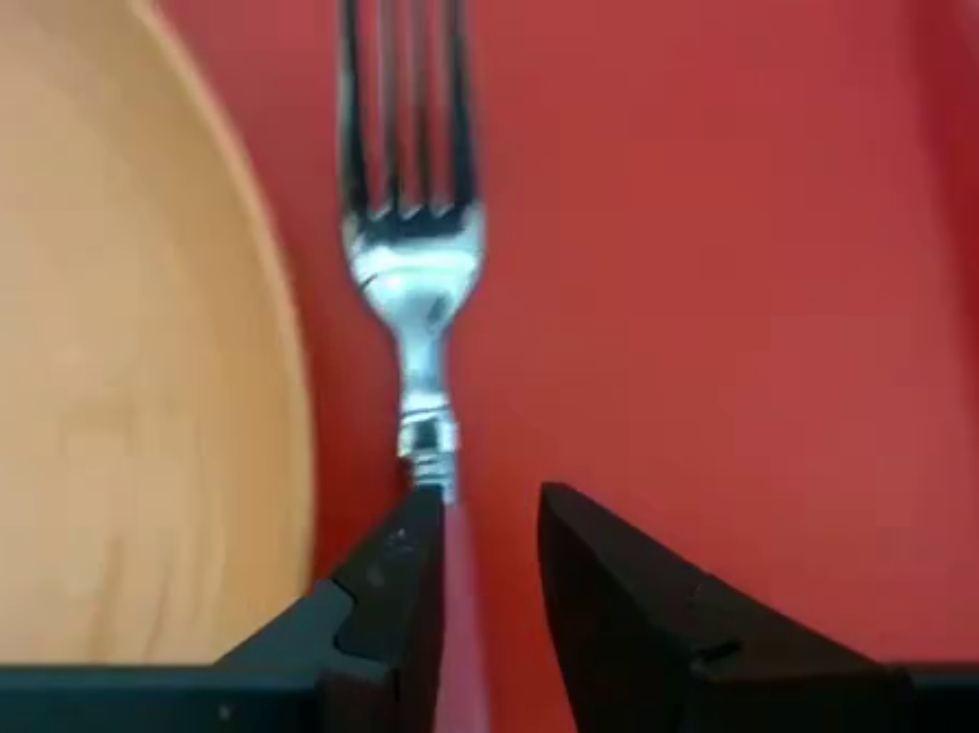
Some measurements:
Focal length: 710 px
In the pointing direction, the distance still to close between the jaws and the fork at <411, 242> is 2 inches.
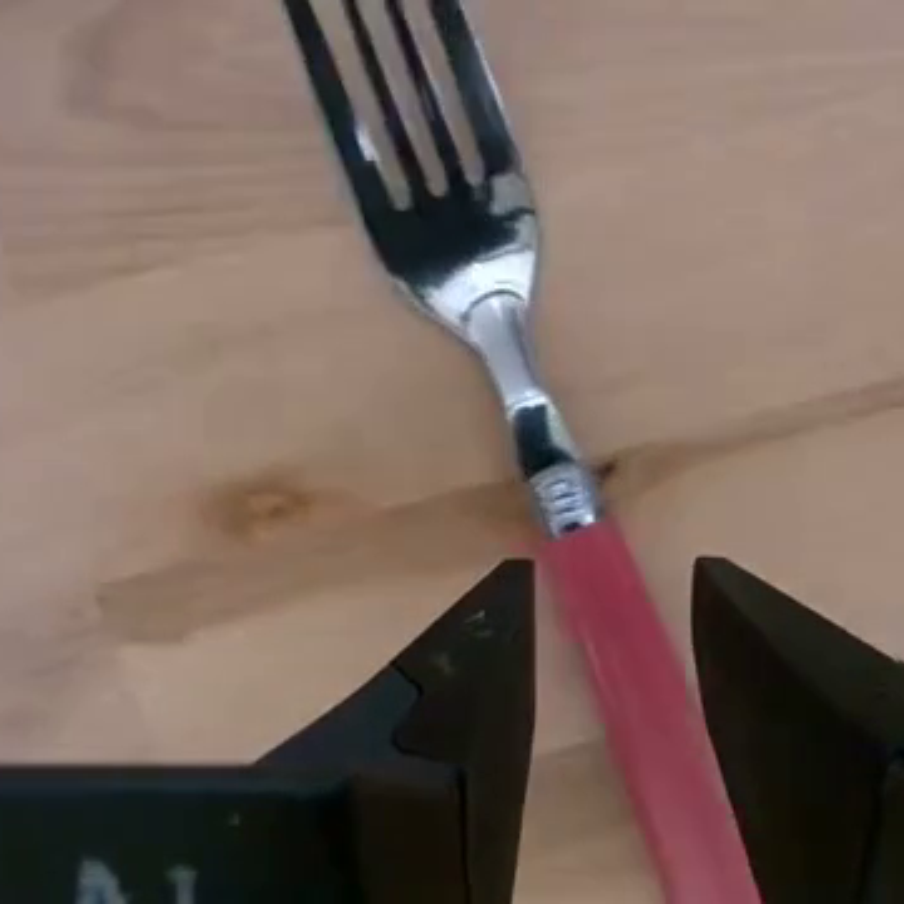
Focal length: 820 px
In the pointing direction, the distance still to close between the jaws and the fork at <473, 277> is 2 inches.
